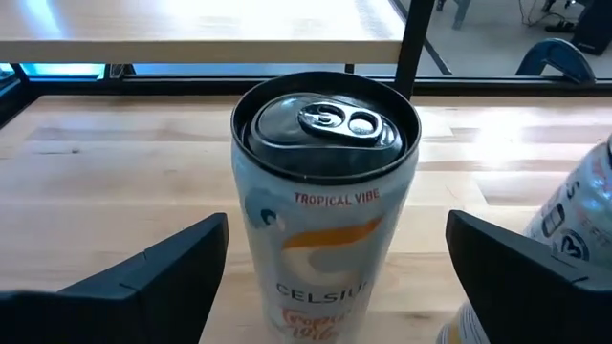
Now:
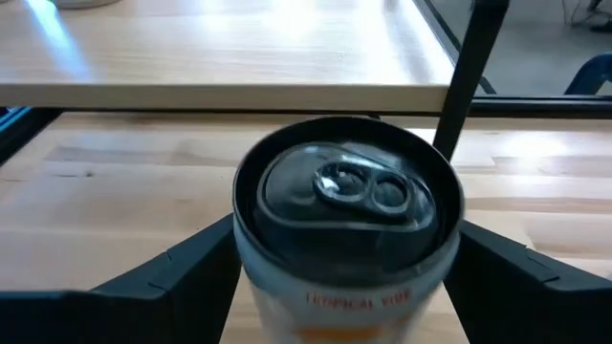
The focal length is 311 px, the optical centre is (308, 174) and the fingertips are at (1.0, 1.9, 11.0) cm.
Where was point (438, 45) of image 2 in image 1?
[395, 14]
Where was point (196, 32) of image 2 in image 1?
[172, 1]
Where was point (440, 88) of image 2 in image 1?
[396, 43]
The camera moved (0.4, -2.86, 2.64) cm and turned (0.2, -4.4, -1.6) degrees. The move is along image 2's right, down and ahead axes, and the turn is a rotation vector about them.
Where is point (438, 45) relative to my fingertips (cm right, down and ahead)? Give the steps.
Match in image 1: (395, 14)
Lens distortion: small
Without the rotation = (395, 14) rotated by (-0.2, 4.4, 1.6) degrees = (426, 14)
Disparity in y = 14 - 45 = -31 px
Pixels from centre = 14 - 174 = -160 px
Depth = (focal length * move down - pixels from centre * move ahead) / disparity = (311 * (-2.86) - (-160) * 2.64) / (-31) = (-889.46 - (-422.4)) / (-31) = -467.06 / (-31) = 15.1 cm
Right of the camera = (x - centre x) * depth / focal length = (438 - 308) * 15.1 / 311 = 6.3 cm
Down from the camera = (y - centre y) * depth / focal length = (45 - 174) * 15.1 / 311 = -6.3 cm
Offset = (right, down, depth) - fingertips = (6.3, -6.3, 15.1) - (1.0, 1.9, 11.0) = (5.3, -8.2, 4.1) cm
Would closing now pinch that exact spot? no
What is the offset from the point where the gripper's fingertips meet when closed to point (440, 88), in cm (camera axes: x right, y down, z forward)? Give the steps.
Match in image 1: (396, 43)
Lens distortion: small
Without the rotation = (396, 43) rotated by (-0.2, 4.4, 1.6) degrees = (426, 44)
Disparity in y = 44 - 88 = -44 px
Pixels from centre = 44 - 174 = -130 px
Depth = (focal length * move down - pixels from centre * move ahead) / disparity = (311 * (-2.86) - (-130) * 2.64) / (-44) = (-889.46 - (-343.2)) / (-44) = -546.26 / (-44) = 12.4 cm
Right of the camera = (x - centre x) * depth / focal length = (440 - 308) * 12.4 / 311 = 5.3 cm
Down from the camera = (y - centre y) * depth / focal length = (88 - 174) * 12.4 / 311 = -3.4 cm
Offset = (right, down, depth) - fingertips = (5.3, -3.4, 12.4) - (1.0, 1.9, 11.0) = (4.3, -5.3, 1.4) cm
Would closing now pinch that exact spot? no
